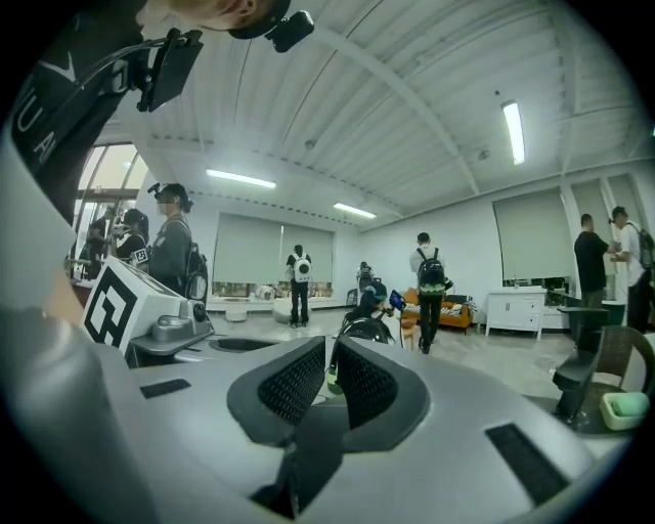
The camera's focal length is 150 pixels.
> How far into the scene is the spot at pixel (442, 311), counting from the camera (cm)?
244.5 centimeters
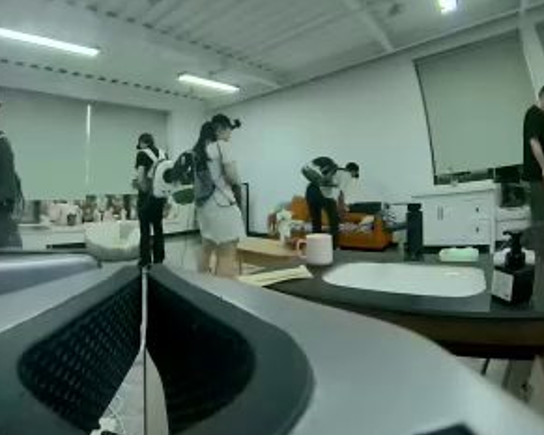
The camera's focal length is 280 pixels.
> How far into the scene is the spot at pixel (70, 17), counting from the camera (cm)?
175.8 centimeters
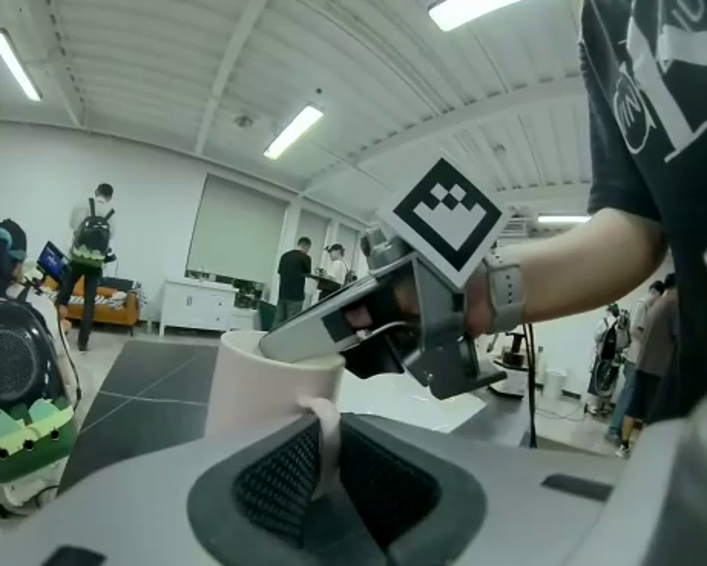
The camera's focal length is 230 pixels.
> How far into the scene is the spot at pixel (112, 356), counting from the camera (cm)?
139.1 centimeters
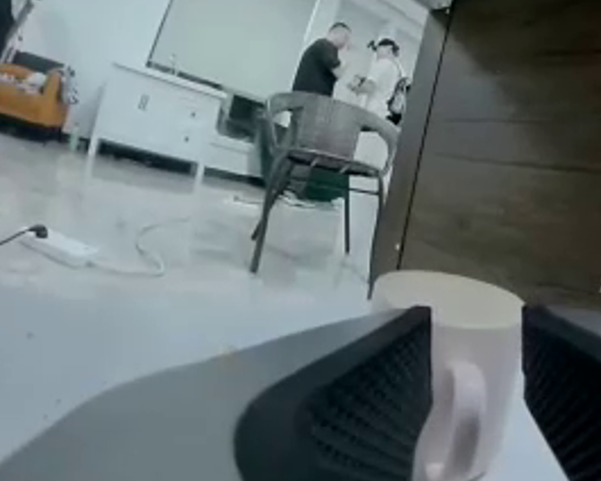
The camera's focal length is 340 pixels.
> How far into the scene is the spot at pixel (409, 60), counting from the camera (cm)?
430.0 centimeters
